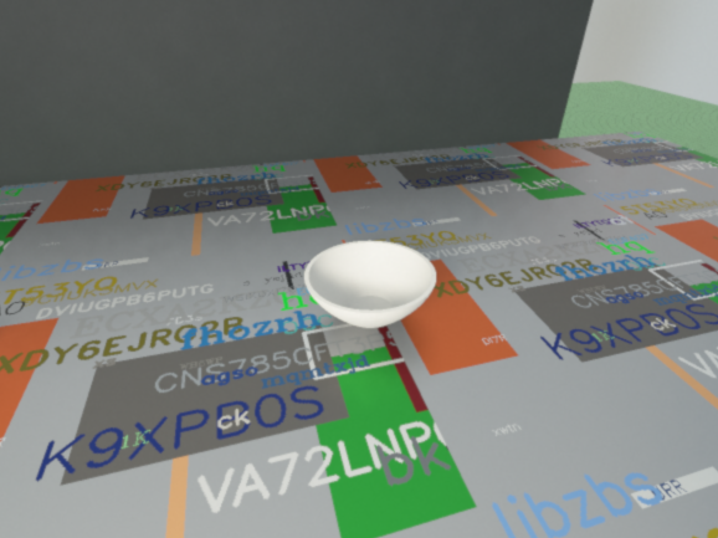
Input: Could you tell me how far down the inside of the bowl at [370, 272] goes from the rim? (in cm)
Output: 3.0 cm
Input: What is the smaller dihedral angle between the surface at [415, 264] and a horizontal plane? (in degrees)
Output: 64°
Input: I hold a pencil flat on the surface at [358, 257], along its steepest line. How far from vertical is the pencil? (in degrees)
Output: 32°
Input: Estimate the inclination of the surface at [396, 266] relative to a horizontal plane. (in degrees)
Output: 54°
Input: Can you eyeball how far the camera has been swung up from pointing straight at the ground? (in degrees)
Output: 58°
